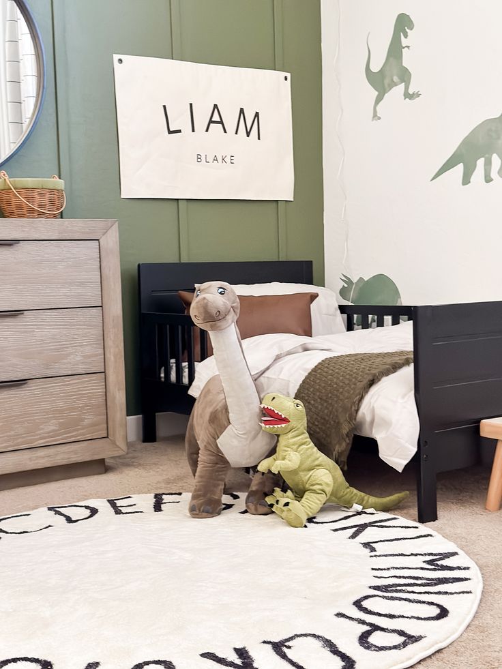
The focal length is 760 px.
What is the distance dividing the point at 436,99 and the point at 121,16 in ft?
4.46

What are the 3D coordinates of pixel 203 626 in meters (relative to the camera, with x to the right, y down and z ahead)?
(-0.09, 0.54, 1.41)

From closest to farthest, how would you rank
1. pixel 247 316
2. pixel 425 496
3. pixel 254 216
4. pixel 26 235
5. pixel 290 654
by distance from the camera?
1. pixel 290 654
2. pixel 425 496
3. pixel 26 235
4. pixel 247 316
5. pixel 254 216

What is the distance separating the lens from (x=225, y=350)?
209 cm

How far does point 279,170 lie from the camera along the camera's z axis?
3.62 metres

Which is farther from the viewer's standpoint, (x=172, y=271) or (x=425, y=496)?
(x=172, y=271)

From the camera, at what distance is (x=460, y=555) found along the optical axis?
1.75m

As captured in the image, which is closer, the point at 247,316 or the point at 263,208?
the point at 247,316

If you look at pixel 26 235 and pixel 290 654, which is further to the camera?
pixel 26 235

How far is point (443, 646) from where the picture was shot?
4.36 ft

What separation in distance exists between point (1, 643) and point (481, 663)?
839 mm

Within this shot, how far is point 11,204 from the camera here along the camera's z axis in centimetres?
265

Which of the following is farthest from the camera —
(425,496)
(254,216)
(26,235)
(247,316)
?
(254,216)

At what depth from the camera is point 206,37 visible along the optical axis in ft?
11.1

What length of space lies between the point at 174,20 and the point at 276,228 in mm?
1031

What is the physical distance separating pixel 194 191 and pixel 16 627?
228 cm

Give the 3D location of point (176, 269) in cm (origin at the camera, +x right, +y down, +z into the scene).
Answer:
(-32, -28, 324)

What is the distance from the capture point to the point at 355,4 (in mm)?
3551

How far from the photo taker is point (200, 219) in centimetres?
342

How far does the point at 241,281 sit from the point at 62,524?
5.30ft

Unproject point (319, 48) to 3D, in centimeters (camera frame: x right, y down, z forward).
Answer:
(34, -141, 374)

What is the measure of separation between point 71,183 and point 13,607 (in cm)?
196

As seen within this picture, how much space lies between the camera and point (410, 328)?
2.77m
